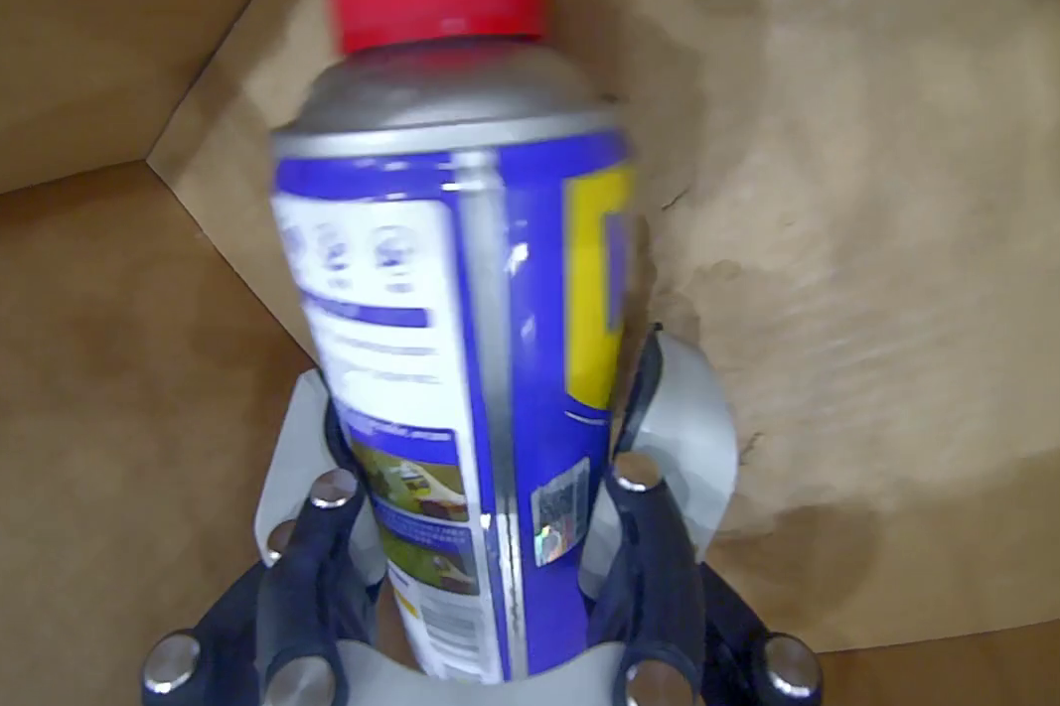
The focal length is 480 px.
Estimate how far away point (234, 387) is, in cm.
14.4
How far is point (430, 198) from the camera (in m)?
0.061
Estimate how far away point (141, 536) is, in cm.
11.2
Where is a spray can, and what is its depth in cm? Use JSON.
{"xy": [450, 199], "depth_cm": 6.1}
